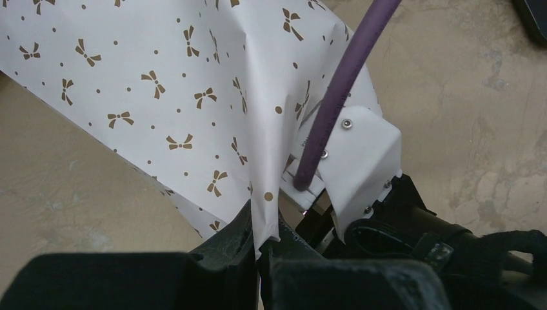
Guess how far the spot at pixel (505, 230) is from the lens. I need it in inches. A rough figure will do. Roughly 14 in from the viewpoint.
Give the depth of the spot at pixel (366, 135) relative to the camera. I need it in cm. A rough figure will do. It's about 14 cm away.
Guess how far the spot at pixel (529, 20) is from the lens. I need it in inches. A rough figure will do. 14 in or so.
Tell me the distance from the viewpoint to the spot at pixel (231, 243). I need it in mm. That's 85 mm.
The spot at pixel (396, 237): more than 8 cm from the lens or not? Yes.
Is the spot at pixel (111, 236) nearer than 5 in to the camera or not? No.
